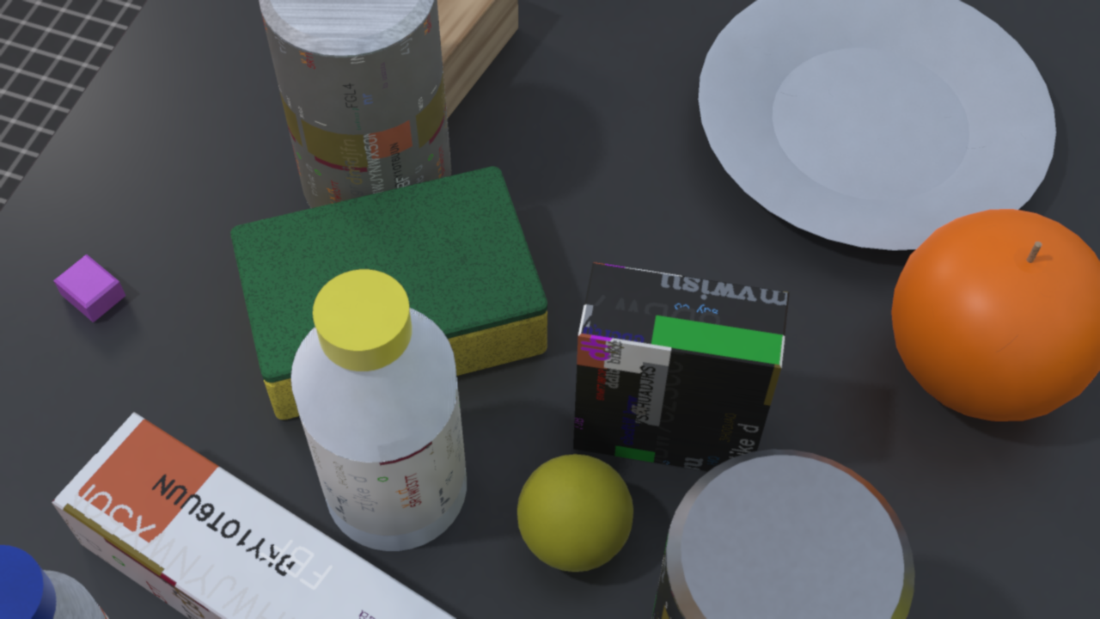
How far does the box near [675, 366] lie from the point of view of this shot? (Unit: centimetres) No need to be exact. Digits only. 49
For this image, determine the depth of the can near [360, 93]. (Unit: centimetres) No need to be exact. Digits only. 53
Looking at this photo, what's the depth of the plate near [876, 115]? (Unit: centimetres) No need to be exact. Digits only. 65
